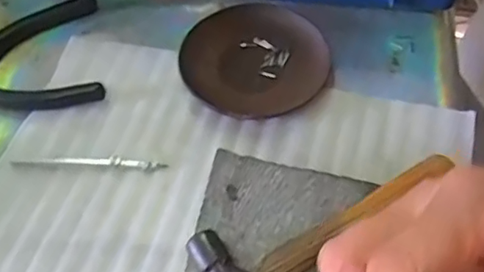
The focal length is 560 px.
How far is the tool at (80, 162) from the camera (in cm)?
39.1
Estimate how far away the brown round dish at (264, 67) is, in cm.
44.0
